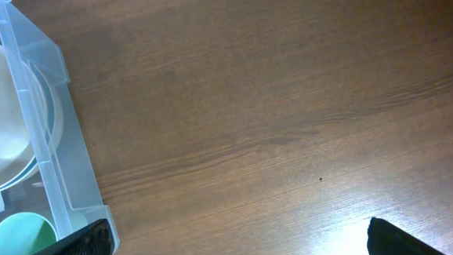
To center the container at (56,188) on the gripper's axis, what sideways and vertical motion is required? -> left by 19.0 centimeters, down by 8.7 centimeters
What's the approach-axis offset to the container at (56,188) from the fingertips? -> 15.0 centimeters
